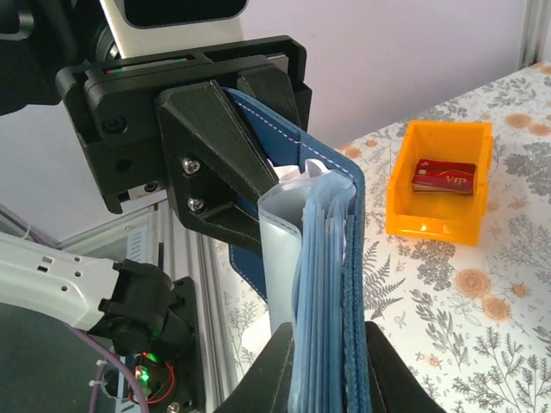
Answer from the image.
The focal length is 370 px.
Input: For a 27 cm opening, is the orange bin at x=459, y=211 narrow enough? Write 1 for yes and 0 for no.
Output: 1
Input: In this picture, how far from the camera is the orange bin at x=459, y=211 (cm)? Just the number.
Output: 53.4
